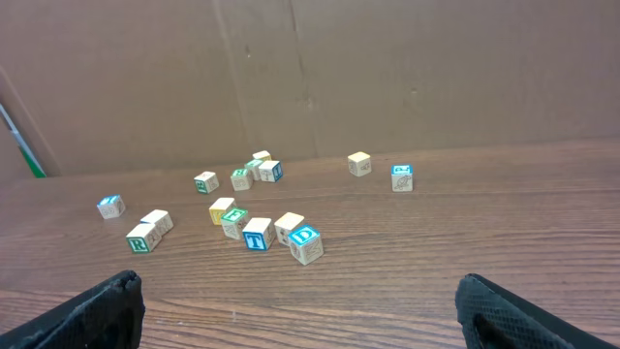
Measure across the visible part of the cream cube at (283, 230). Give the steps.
True size ≈ 4.0 cm
Opposite edges: (278, 240), (294, 213)
Apparent size = sqrt((294 - 278)^2 + (240 - 213)^2) = 31 px
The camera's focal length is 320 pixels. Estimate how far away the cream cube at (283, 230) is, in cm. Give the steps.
Depth = focal length * true size / apparent size = 320 * 4.0 / 31 = 41.3 cm
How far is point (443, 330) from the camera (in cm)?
26.9
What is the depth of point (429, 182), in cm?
49.0
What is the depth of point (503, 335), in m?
0.075
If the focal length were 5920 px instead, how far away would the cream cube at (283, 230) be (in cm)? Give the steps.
Depth = focal length * true size / apparent size = 5920 * 4.0 / 31 = 763.9 cm
